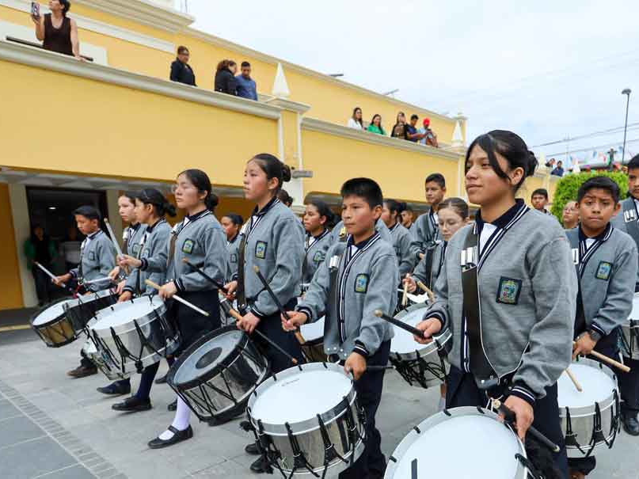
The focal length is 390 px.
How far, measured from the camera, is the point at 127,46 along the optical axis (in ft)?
33.7

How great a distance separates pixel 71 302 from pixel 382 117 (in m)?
14.3

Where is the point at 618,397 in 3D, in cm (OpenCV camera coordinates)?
(168, 89, 201)

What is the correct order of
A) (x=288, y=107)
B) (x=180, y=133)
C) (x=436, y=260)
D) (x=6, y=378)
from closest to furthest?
(x=436, y=260), (x=6, y=378), (x=180, y=133), (x=288, y=107)

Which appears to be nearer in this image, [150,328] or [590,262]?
[590,262]

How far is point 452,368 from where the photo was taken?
1843mm

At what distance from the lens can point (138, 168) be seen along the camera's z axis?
7.84 meters

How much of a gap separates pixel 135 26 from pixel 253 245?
988cm

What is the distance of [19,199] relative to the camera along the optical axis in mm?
10536

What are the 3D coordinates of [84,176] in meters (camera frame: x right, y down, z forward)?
(-4.51, -1.22, 8.31)

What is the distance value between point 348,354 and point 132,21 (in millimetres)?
10951

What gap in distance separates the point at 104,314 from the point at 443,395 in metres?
3.26

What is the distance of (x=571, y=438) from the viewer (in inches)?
78.1

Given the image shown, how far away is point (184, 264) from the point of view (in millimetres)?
3565

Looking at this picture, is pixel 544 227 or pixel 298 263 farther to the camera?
pixel 298 263

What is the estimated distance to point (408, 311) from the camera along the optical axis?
3644 millimetres

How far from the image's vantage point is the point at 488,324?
1604 millimetres

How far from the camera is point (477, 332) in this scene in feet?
5.27

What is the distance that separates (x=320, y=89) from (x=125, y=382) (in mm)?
12308

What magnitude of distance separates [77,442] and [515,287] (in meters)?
3.84

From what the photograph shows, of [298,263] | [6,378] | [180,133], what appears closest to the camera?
[298,263]

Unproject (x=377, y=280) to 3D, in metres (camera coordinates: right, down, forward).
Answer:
(0.37, 0.26, 2.42)

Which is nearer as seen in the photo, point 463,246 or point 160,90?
point 463,246
